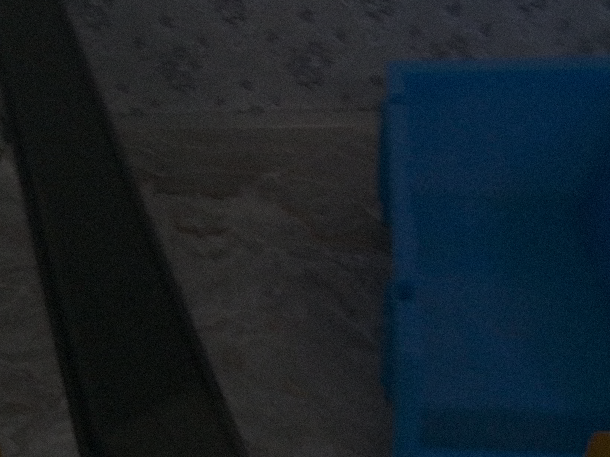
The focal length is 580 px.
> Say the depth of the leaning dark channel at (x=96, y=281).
19.6 centimeters, roughly.
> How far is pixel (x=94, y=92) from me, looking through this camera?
Depth: 26.4 centimeters.
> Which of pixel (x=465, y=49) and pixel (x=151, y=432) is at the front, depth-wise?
That's pixel (x=151, y=432).
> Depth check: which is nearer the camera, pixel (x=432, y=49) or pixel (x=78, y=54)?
Pixel (x=78, y=54) is in front.
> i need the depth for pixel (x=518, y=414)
About 33.3 centimeters from the camera.
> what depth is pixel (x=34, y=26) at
Maybe 30.3 centimeters.
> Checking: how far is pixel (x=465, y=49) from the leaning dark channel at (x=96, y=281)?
It comes to 39.4 centimeters.
